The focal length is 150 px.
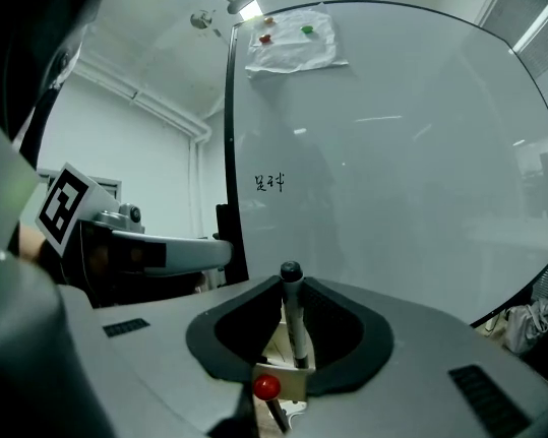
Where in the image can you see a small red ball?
(264, 388)

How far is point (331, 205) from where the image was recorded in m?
0.210

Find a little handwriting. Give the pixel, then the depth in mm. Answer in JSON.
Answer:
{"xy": [268, 183], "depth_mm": 237}

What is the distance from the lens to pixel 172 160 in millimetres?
2153

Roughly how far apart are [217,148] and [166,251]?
2.905 metres

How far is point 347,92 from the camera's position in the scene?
0.190 metres

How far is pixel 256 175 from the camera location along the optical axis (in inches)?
9.53

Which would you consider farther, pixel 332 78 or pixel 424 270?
pixel 332 78

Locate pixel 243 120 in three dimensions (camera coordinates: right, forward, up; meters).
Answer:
(-0.059, 0.246, 0.176)

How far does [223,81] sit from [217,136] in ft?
3.228

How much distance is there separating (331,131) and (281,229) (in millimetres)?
171

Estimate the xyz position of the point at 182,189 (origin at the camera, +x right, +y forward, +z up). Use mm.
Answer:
(-1497, 2325, 455)

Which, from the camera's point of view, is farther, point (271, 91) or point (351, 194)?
point (271, 91)

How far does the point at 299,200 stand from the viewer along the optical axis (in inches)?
8.80

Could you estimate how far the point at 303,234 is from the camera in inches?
8.83

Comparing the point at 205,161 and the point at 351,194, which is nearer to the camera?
the point at 351,194

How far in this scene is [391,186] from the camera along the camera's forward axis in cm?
18.2

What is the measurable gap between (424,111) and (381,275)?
0.949ft

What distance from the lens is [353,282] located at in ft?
0.673

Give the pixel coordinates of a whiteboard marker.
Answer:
(295, 321)
